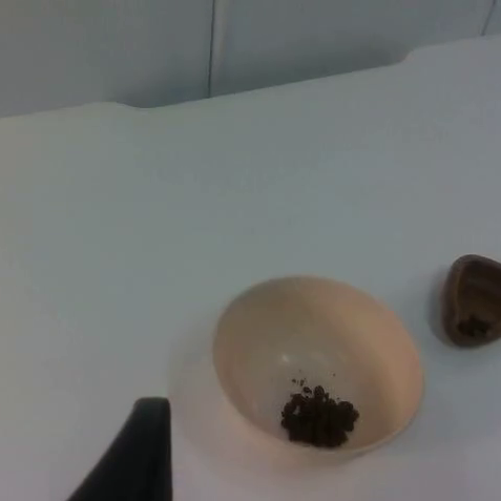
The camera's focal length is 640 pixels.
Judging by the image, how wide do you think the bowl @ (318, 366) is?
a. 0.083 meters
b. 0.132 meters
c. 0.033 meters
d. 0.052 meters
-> b.
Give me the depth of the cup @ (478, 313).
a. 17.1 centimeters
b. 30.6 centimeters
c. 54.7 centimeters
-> c.
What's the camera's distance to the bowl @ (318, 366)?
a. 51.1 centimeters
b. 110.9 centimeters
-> a.
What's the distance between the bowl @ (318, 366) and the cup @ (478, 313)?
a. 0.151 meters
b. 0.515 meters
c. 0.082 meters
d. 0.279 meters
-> a.
